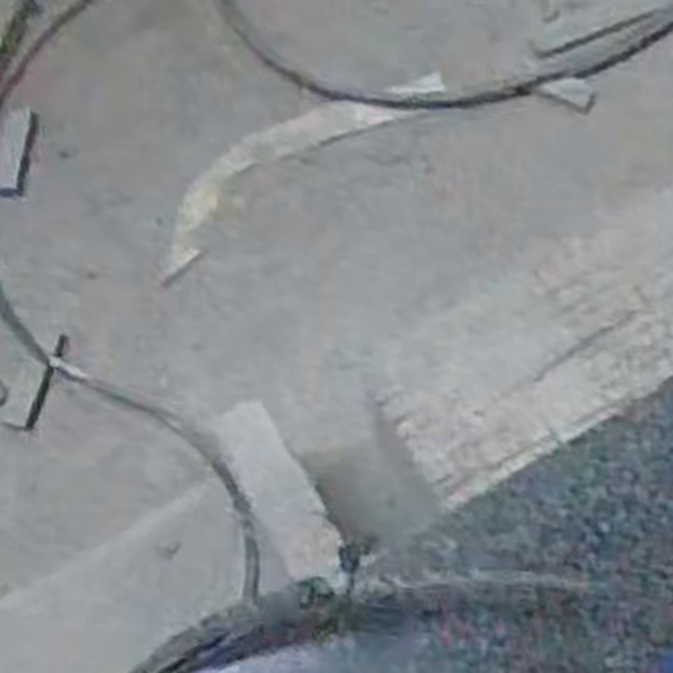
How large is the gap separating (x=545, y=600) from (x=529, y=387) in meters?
0.118

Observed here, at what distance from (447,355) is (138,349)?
23.3cm

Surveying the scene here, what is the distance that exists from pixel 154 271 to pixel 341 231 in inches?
4.94

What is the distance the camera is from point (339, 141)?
839 millimetres

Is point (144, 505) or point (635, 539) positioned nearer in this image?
point (635, 539)

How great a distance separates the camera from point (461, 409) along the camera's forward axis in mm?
645

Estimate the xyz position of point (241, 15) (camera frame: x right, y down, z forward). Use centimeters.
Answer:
(-6.5, -22.1, 86.8)

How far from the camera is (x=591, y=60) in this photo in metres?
0.852

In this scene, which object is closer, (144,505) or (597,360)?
(597,360)

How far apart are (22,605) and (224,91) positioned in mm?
367

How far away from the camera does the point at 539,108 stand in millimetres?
838

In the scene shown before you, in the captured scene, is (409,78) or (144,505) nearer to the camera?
(144,505)

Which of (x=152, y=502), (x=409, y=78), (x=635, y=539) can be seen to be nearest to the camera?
(x=635, y=539)

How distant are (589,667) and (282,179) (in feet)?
1.305

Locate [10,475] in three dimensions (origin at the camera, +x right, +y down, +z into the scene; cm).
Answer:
(-20.4, 8.7, 78.0)

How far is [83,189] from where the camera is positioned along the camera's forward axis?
84.7cm

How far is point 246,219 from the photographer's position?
828 mm

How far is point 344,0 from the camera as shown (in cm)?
86.0

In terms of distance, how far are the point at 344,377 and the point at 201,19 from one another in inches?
10.82

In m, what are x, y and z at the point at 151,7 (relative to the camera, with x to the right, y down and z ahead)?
(-0.127, -0.226, 0.867)

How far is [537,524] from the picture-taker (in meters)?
0.600

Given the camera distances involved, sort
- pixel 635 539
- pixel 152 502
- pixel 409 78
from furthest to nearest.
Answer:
pixel 409 78 > pixel 152 502 > pixel 635 539

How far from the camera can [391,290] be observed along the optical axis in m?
0.812
